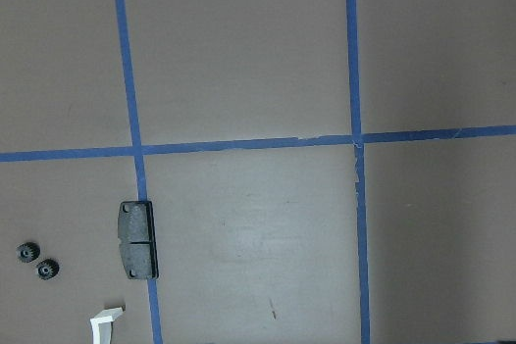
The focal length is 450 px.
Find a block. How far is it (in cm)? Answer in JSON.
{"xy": [138, 238], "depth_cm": 50.3}
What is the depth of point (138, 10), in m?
0.473
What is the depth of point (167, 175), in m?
0.500
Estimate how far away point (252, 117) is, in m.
0.484
